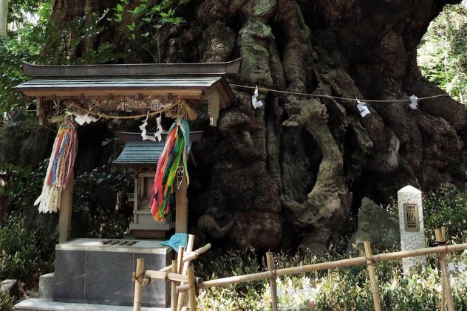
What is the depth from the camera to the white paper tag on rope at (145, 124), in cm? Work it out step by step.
Edges: (147, 116), (155, 141)
Real size parallel to the image plane ~ 37.5 cm
Size in pixels = sqrt((155 - 147)**2 + (141 - 116)**2) = 26 px
Focal length ~ 440 px
Distance = focal length * real size / size in pixels = 440 * 37.5 / 26 = 634.6 cm
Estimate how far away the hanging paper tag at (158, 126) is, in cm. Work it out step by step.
Edges: (160, 115), (157, 141)
Real size parallel to the image plane ~ 36.3 cm
Size in pixels = sqrt((160 - 157)**2 + (141 - 115)**2) = 26 px
Distance = focal length * real size / size in pixels = 440 * 36.3 / 26 = 614.3 cm
